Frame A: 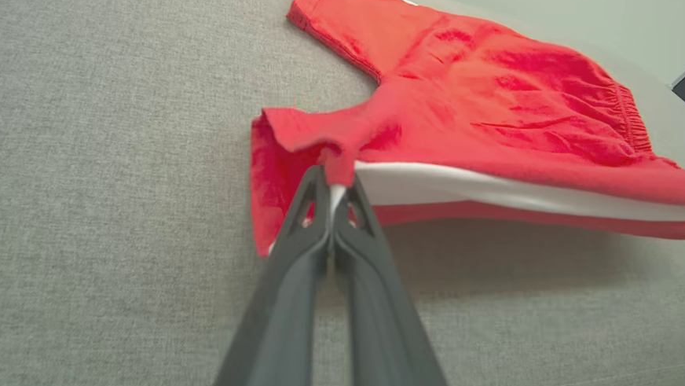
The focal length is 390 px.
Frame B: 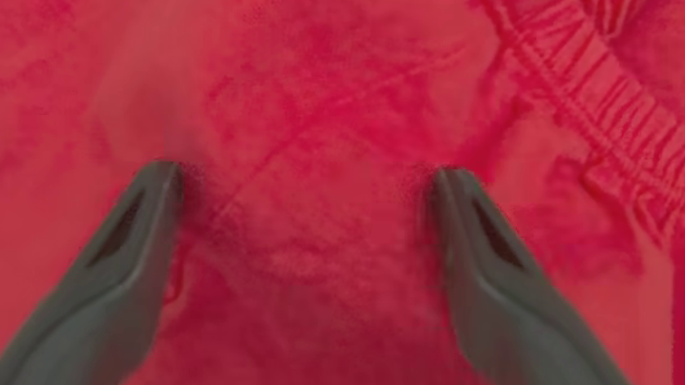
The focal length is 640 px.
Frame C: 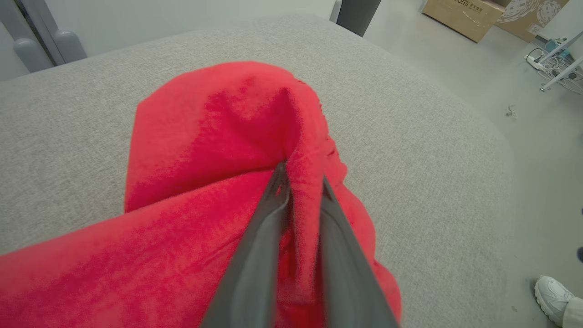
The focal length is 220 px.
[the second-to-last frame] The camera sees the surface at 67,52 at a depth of 12.7cm.
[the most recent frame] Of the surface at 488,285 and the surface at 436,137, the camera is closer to the surface at 488,285.
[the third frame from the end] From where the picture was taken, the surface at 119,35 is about 22.4cm away.
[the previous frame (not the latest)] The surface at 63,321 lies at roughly 7.3cm from the camera.
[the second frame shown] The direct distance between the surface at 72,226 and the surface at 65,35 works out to 4.1cm.
